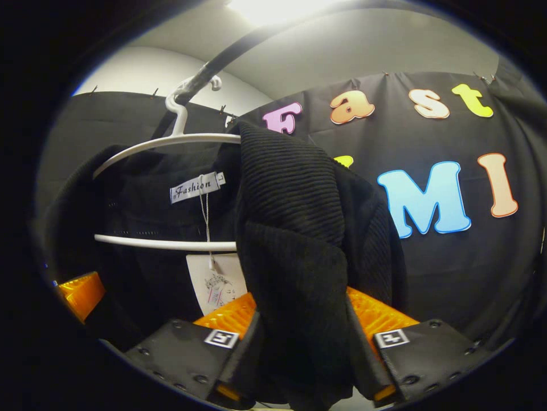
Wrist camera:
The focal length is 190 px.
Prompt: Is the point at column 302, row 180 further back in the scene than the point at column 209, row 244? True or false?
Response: False.

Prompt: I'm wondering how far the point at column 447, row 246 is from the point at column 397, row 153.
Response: The point at column 397, row 153 and the point at column 447, row 246 are 45.3 cm apart.

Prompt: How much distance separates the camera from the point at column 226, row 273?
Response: Relative to the camera, the point at column 226, row 273 sits at a depth of 13.1 cm.

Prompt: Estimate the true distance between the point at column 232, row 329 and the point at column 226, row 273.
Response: Taking depth into account, the point at column 232, row 329 and the point at column 226, row 273 are 6.1 cm apart.

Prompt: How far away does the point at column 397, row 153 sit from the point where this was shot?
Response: The point at column 397, row 153 sits 56.5 cm from the camera.

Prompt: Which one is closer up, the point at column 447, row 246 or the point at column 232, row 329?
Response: Of the point at column 447, row 246 and the point at column 232, row 329, the lower depth value goes to the point at column 232, row 329.

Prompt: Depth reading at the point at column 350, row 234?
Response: The point at column 350, row 234 appears at a camera distance of 11.7 cm.

